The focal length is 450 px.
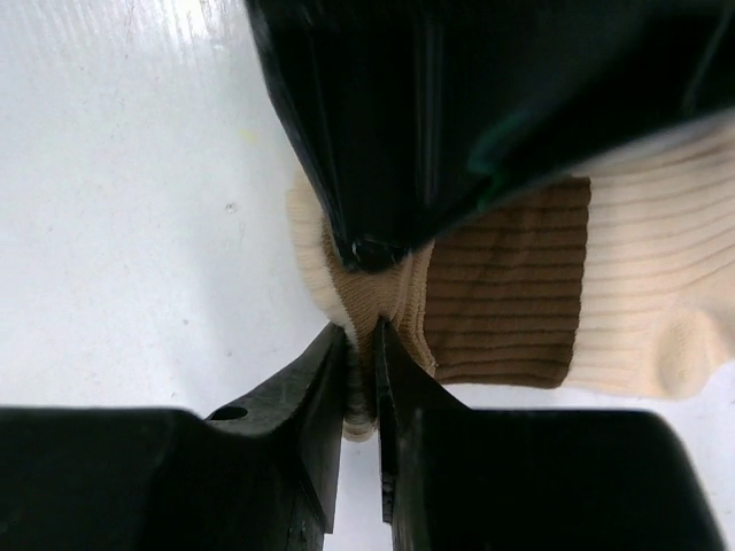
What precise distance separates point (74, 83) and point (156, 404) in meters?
0.112

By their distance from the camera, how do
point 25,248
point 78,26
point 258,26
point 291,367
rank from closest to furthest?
point 258,26 < point 291,367 < point 78,26 < point 25,248

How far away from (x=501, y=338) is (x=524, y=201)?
0.048 metres

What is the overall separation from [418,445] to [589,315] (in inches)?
5.62

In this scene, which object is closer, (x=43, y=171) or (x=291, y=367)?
(x=291, y=367)

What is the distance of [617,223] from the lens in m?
0.151

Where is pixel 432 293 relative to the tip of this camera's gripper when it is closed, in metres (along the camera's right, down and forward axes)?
(0.024, -0.012, 0.002)

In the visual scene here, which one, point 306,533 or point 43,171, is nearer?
point 306,533

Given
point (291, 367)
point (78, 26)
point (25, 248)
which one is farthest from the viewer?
point (25, 248)

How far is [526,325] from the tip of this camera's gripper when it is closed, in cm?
5.8

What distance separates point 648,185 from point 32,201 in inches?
7.76

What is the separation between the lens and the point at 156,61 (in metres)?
0.128

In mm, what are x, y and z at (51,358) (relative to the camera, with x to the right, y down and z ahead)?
(-117, 31, 160)

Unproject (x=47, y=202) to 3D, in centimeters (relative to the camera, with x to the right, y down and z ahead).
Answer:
(-10.3, -2.2, 14.0)

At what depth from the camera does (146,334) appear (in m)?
0.158

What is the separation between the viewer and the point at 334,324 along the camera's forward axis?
135 millimetres

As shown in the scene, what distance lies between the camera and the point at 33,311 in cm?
15.3

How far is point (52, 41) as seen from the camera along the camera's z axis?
4.89 inches

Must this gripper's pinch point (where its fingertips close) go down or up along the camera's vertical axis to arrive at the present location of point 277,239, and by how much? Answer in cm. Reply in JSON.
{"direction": "up", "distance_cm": 3.0}

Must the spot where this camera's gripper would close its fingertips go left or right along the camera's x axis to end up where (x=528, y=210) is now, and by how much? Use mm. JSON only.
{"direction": "right", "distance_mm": 53}

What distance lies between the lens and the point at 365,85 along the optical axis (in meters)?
0.072

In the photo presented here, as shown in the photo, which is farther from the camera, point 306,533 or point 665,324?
point 665,324

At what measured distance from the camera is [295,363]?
0.104 m

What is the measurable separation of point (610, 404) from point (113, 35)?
0.700ft

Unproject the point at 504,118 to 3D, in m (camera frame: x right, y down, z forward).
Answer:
(0.022, -0.026, 0.076)

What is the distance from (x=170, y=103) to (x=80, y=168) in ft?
0.115

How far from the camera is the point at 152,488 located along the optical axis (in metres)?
0.033
